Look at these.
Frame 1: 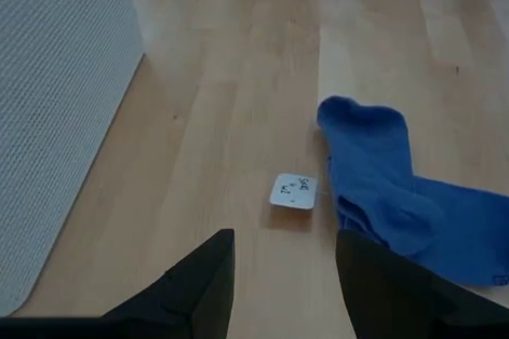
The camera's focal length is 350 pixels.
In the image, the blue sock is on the right.
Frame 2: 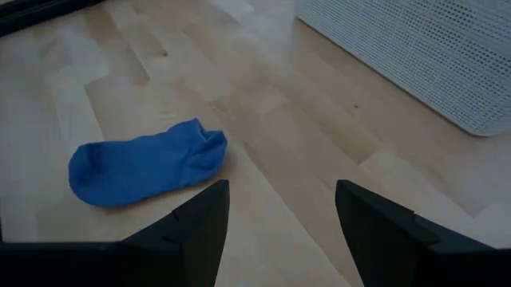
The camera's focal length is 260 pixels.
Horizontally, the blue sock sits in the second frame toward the left.
